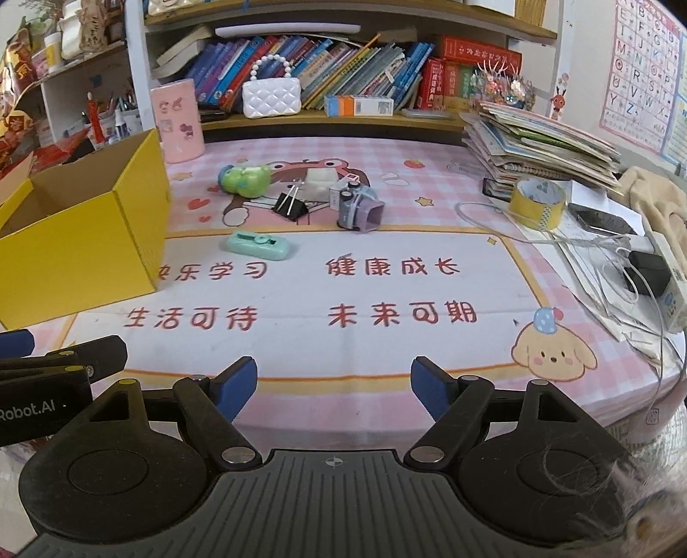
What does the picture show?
A robot gripper faces a desk with a pink checked mat, small stationery items, a yellow box, stacked papers and a shelf of books behind.

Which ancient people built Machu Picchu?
The Inca built Machu Picchu in the 15th century.

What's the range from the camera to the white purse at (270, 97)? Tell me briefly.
Estimated at 577 mm.

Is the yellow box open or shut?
Open

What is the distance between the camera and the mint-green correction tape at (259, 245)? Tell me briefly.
Somewhere near 318 mm.

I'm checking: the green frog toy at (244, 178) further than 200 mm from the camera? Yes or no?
yes

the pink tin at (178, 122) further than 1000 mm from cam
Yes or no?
no

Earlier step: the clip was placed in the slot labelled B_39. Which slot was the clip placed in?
Slot B_39

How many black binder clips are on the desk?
There is one black binder clip.

